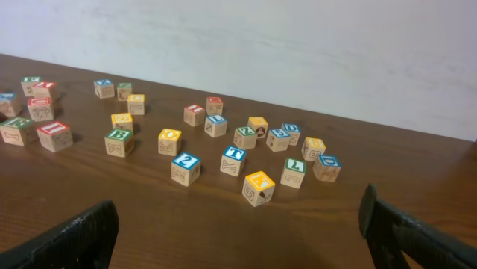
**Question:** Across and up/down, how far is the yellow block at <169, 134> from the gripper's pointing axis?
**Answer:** left: 106 mm; down: 87 mm

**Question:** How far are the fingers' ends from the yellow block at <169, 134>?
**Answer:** approximately 303 mm

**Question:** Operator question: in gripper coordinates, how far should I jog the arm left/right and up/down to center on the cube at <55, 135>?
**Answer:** left: 260 mm; down: 74 mm

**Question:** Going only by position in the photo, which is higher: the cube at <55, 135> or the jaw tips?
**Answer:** the cube at <55, 135>

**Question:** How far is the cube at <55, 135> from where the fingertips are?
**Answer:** approximately 359 mm

